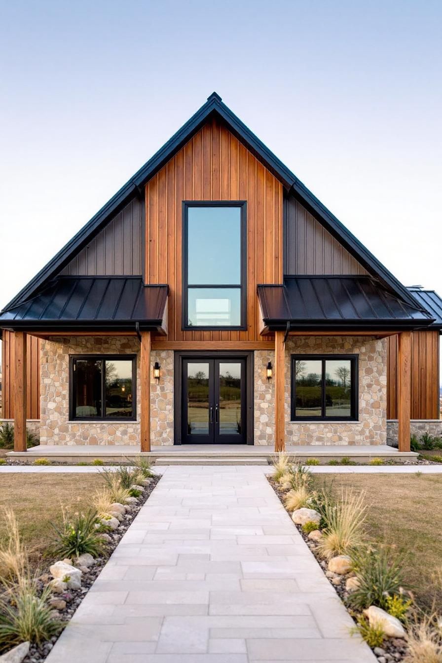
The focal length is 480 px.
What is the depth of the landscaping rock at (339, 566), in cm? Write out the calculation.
Edges: (327, 565), (352, 565)
Real span: about 25.1 cm
Span in pixels = 352 - 327 = 25 px
Depth = focal length * real span / span in pixels = 480 * 25.1 / 25 = 481.9 cm
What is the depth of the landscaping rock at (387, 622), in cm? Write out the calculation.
Edges: (363, 611), (406, 635)
Real span: about 37.6 cm
Span in pixels = sqrt((406 - 363)^2 + (635 - 611)^2) = 49 px
Depth = focal length * real span / span in pixels = 480 * 37.6 / 49 = 368.3 cm
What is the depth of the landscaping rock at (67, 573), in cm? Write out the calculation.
Edges: (50, 566), (81, 585)
Real span: about 35.1 cm
Span in pixels = sqrt((81 - 50)^2 + (585 - 566)^2) = 36 px
Depth = focal length * real span / span in pixels = 480 * 35.1 / 36 = 468.0 cm
